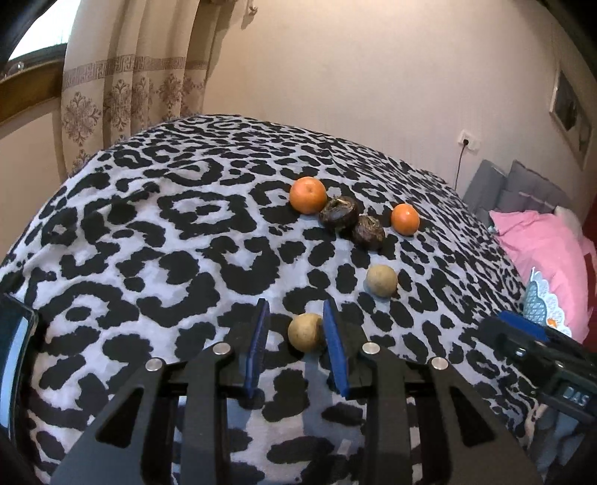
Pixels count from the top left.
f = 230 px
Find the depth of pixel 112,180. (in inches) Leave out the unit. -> 7.5
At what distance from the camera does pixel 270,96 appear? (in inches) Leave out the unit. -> 38.9
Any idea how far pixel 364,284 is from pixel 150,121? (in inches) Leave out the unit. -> 36.8
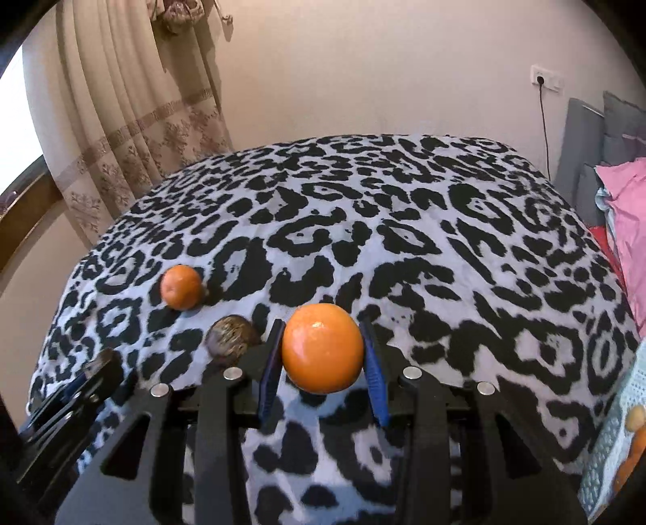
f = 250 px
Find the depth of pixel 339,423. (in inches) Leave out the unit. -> 5.0
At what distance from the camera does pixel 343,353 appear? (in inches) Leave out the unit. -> 3.9
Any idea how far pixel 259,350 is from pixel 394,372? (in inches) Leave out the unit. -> 2.1
